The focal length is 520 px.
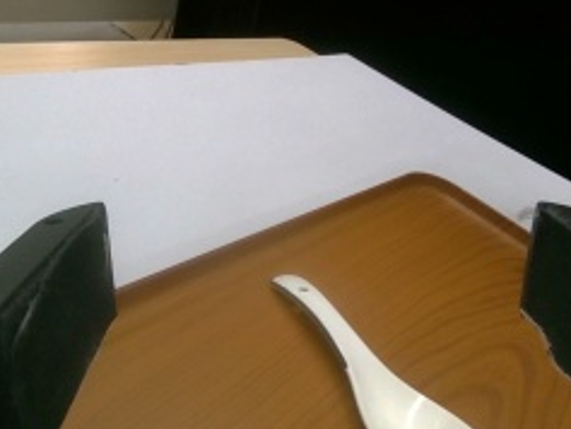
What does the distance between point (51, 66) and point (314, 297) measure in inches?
13.11

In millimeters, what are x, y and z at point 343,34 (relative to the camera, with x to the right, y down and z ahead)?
(154, -480, 1389)

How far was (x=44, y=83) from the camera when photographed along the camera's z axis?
386 millimetres

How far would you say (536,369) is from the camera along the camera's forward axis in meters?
0.300

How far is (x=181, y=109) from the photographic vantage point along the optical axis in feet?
1.390

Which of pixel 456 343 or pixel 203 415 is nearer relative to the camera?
pixel 203 415

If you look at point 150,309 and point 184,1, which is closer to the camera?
point 150,309

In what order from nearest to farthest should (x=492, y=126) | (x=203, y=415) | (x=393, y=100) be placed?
(x=203, y=415)
(x=393, y=100)
(x=492, y=126)

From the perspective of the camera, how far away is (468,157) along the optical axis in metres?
0.547

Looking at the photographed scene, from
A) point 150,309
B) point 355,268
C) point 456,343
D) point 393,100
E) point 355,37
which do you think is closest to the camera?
point 150,309

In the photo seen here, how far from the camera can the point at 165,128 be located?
1.275ft

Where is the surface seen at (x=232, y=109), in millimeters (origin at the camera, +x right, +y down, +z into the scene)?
(-46, -92, 454)

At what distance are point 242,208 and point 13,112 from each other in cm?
16.8

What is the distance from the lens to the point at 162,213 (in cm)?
30.8

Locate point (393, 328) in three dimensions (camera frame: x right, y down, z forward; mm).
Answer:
(59, 62, 289)

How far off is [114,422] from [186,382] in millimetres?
34

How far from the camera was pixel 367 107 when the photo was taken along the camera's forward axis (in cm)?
56.9

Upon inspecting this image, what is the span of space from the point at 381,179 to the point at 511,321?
15.7cm

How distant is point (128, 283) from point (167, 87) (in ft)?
0.831

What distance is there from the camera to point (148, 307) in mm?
243

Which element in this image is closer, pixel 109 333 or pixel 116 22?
pixel 109 333

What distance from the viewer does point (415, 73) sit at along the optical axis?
1.281 m

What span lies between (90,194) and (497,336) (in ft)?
0.830
